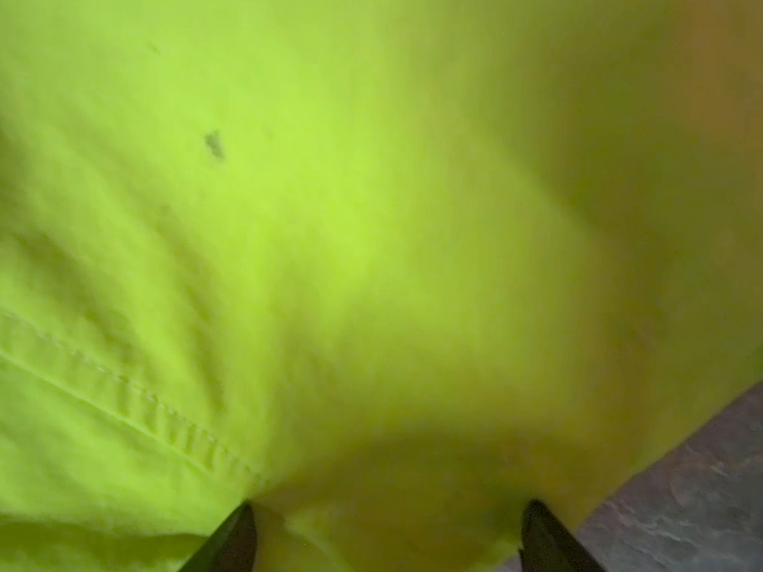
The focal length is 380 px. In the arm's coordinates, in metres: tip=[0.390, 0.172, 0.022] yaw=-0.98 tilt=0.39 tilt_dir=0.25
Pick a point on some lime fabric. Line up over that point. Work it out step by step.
Lime fabric: at (361, 262)
Where the gripper would land: (376, 520)
Error right in the image ≈ -0.004 m
Error up in the image ≈ 0.064 m
Image right, in the arm's axes = (cos(yaw), sin(yaw)) = (cos(-0.98), sin(-0.98)) = (0.557, -0.830)
Image up, in the arm's axes = (-sin(yaw), cos(yaw)) = (0.830, 0.557)
Move = error right × image right + error up × image up = -0.004 × (0.557, -0.830) + 0.064 × (0.830, 0.557) = (0.051, 0.039) m
New position = tip + move = (0.390, 0.172) + (0.051, 0.039) = (0.441, 0.211) m
Length of the move = √(0.051² + 0.039²) = 0.064 m
Lined up before the move (within 0.02 m)? 0.064 ≥ 0.02, so no
